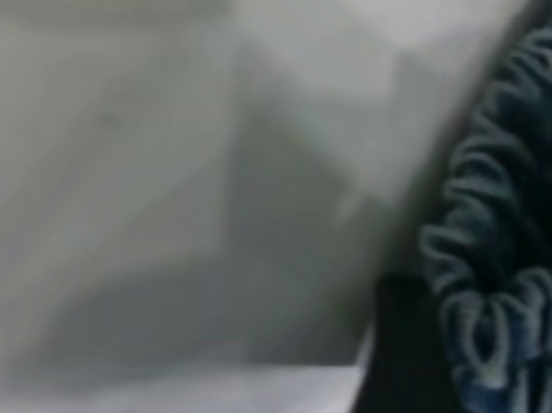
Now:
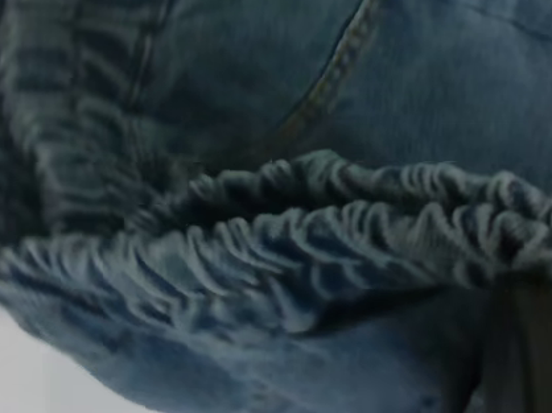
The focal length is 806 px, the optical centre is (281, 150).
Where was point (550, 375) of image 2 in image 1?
on the gripper
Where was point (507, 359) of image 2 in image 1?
on the gripper
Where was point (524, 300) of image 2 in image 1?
on the gripper
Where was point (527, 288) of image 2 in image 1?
on the gripper
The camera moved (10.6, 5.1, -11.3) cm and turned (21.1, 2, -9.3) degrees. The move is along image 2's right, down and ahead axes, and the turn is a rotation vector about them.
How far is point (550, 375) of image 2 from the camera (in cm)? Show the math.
Same point in image 1: it moves with the camera, so can't triangulate
Depth ≈ 9.4 cm
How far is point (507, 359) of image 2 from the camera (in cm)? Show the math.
Same point in image 1: it moves with the camera, so can't triangulate
Depth ≈ 10.9 cm
